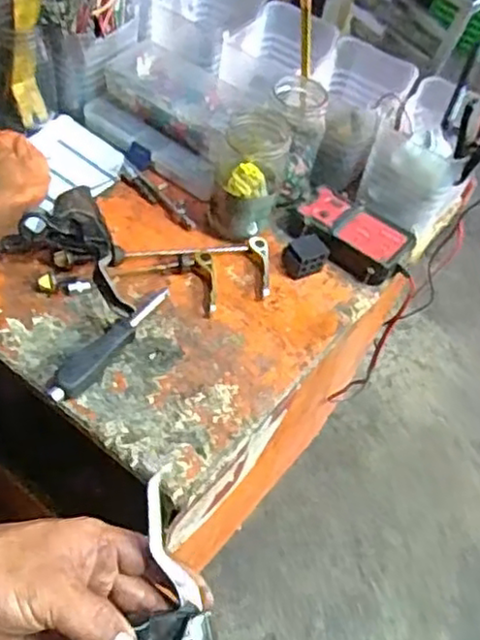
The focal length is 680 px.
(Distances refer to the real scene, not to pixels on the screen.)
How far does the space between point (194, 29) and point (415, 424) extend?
2.331ft

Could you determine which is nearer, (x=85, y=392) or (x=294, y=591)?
(x=85, y=392)

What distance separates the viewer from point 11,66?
67.7 cm

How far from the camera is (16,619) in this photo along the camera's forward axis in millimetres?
339

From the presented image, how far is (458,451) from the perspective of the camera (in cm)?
113.9

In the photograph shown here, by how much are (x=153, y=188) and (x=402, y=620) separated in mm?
679

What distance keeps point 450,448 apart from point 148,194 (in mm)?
706

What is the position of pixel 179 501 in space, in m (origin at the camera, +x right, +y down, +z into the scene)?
(-0.046, 0.137, 0.497)

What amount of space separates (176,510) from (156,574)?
102 mm

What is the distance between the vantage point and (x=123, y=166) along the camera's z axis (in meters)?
0.700

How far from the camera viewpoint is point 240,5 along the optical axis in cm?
78.9

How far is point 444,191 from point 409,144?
5.4cm

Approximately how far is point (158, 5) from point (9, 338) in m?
0.403

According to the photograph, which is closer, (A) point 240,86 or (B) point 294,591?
(A) point 240,86

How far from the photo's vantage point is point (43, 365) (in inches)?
21.49

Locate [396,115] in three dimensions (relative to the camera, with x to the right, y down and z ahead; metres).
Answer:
(0.136, -0.181, 0.676)

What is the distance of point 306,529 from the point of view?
0.996 m

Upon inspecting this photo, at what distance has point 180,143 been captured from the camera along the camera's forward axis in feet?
2.326

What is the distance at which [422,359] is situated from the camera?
1.262 meters

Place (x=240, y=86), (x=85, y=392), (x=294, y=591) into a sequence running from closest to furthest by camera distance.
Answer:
(x=85, y=392) → (x=240, y=86) → (x=294, y=591)

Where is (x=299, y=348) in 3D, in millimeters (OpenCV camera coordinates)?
(47, 27, 598)

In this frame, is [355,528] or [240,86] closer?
[240,86]

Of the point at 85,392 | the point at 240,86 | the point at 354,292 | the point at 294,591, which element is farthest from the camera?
the point at 294,591
